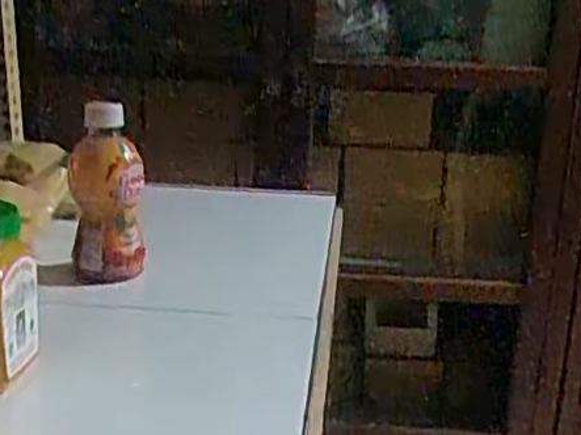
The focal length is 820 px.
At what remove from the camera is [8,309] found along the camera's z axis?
0.489m

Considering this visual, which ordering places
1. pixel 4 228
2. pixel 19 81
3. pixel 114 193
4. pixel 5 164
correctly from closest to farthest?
pixel 4 228 → pixel 114 193 → pixel 5 164 → pixel 19 81

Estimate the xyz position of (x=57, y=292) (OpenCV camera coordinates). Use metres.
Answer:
(-0.185, 0.060, 0.654)

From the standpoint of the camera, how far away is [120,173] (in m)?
0.670

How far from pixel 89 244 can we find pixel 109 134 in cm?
9.2

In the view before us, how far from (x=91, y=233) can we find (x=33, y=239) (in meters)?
0.152

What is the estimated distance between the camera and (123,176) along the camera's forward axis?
674 mm

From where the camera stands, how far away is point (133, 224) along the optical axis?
0.691 meters

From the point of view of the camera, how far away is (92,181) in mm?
658

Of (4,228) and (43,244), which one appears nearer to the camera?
(4,228)

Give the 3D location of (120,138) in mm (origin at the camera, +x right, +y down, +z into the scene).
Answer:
(-141, -66, 681)

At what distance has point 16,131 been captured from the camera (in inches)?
42.71

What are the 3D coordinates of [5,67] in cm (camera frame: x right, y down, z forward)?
(-35.8, -18.9, 103.8)

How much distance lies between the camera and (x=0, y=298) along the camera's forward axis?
1.579 ft

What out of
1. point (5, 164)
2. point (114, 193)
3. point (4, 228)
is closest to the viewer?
point (4, 228)

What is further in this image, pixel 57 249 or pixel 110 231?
pixel 57 249

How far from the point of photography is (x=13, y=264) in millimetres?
493

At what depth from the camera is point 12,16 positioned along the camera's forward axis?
3.241ft

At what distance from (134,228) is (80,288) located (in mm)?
67

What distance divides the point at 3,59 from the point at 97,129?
421 mm

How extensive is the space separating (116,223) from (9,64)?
1.466ft

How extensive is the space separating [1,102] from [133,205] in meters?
0.477

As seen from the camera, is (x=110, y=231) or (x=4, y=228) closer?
(x=4, y=228)
